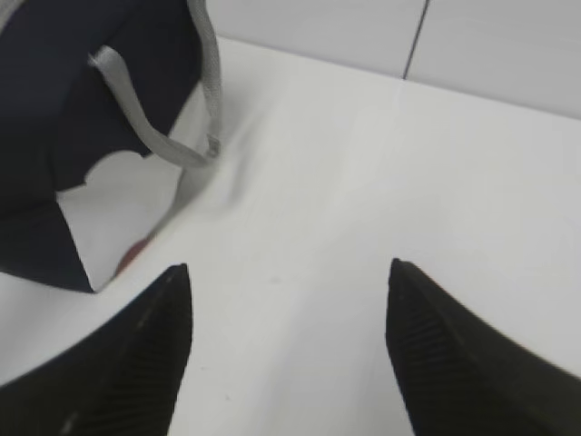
tool tip to the bag @ column 100, row 74: 187 mm.
